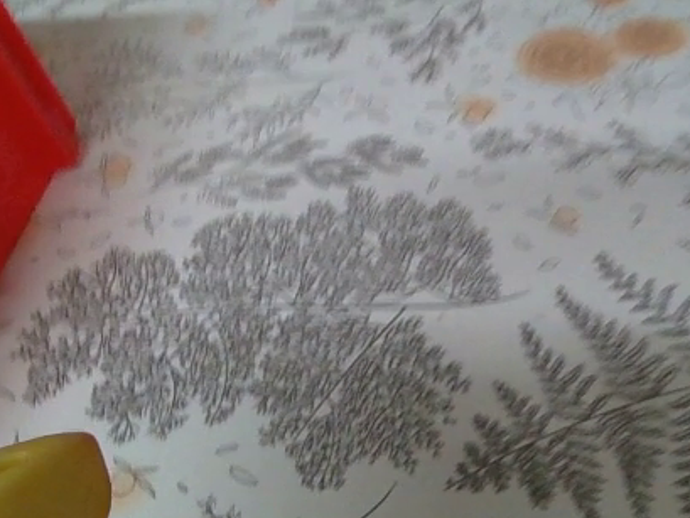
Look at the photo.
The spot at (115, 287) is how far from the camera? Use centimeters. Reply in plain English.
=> The distance between the lens and the spot at (115, 287) is 23.5 cm.
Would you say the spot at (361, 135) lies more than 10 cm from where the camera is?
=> Yep.
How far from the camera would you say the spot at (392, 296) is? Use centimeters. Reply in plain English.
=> Relative to the camera, the spot at (392, 296) sits at a depth of 21.5 cm.
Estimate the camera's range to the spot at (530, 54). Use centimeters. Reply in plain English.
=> From the viewpoint of this photo, the spot at (530, 54) is 27.9 cm away.
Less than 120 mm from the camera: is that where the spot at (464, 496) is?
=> Nope.
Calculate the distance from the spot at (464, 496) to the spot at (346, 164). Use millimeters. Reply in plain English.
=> Straight-line distance, the spot at (464, 496) to the spot at (346, 164): 131 mm.
